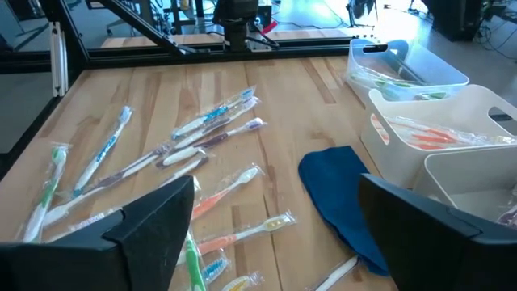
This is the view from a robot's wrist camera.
If the camera wanted to lean toward the blue-and-white toothbrush at (126, 112), which way would it lean, left or right?
A. right
B. left
Answer:
B. left
From the camera's view, can you rule out the blue-and-white toothbrush at (126, 112) being to the right of the blue-accented toothbrush at (245, 95)?
A. yes
B. no
Answer:
A. yes
